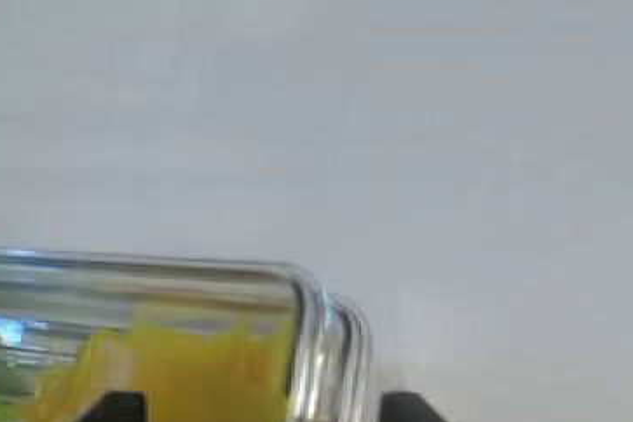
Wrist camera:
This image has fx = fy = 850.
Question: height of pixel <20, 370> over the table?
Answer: 2.8 centimetres

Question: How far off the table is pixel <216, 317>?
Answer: 4.4 centimetres

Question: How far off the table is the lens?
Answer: 19.8 centimetres

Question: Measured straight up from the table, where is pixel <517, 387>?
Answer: 0.0 centimetres

